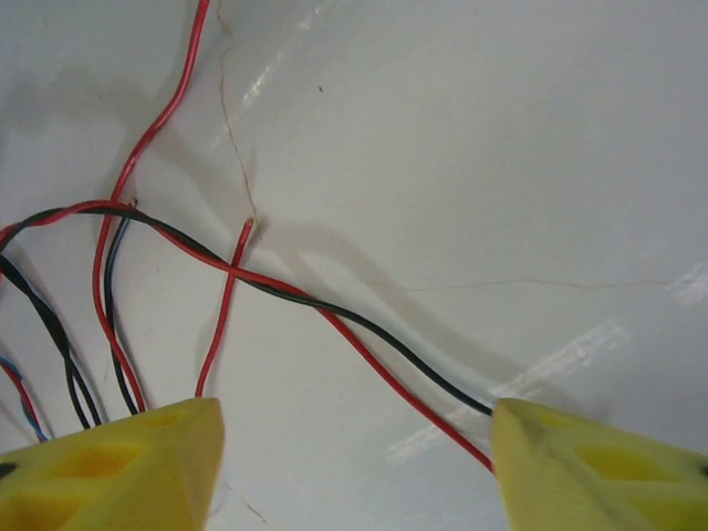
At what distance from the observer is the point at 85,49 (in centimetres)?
18.6

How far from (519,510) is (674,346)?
0.093 meters

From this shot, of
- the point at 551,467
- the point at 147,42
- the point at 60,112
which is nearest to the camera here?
the point at 551,467

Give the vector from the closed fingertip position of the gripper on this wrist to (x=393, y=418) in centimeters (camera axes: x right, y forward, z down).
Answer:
(1.6, 8.6, 3.0)

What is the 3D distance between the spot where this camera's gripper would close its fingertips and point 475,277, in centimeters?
7.8

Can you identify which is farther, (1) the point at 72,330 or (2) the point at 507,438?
(1) the point at 72,330

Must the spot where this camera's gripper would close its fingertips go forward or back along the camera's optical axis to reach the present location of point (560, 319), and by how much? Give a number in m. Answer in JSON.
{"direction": "forward", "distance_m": 0.053}

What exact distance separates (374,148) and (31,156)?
0.587 feet

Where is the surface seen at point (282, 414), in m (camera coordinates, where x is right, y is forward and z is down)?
(-0.032, 0.201, 0.069)

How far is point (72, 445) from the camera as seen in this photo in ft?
0.233

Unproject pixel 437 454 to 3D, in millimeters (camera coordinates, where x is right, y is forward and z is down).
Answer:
(35, 177, 77)

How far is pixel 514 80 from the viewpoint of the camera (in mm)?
133

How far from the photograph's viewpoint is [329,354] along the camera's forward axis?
7.20 inches

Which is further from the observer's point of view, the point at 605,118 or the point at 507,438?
the point at 605,118

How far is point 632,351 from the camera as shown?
0.141 m

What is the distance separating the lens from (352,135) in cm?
15.5

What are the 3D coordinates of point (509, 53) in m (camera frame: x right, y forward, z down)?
(0.048, 0.132, -0.065)

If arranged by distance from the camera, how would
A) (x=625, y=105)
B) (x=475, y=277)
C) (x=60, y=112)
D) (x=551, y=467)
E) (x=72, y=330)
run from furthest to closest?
(x=72, y=330) → (x=60, y=112) → (x=475, y=277) → (x=625, y=105) → (x=551, y=467)

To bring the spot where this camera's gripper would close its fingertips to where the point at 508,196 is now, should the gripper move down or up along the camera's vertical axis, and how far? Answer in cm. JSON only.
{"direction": "up", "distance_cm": 5.6}

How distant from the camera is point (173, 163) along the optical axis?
0.608 feet

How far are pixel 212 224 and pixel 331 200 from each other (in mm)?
57

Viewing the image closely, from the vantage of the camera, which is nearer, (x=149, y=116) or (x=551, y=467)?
(x=551, y=467)

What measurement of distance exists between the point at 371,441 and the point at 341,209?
3.96 inches

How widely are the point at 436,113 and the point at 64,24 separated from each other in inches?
6.59

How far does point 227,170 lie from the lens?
177 millimetres

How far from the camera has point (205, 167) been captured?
0.180m

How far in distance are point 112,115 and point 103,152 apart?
18 millimetres
